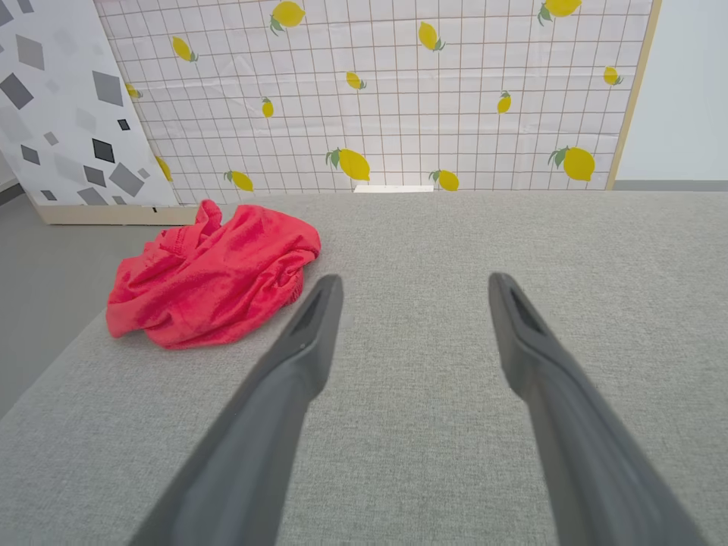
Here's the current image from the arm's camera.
> Depth of the point at (123,361) from the viewer?
Somewhere near 31.7 centimetres.
> In this image, which is closer: the point at (471,274) or the point at (55,214)?
The point at (471,274) is closer to the camera.
> Depth reading at the point at (322,494)?
Maybe 21.4 centimetres.
> What's the depth to the point at (483,183)?
Maybe 95.5 centimetres.
> Estimate, in the real 3D scene, the distance from the point at (248,116) to the point at (123,361).
Close to 80.6 centimetres.
> From the camera, how far is the point at (248,116)?
Looks like 96.0 centimetres.
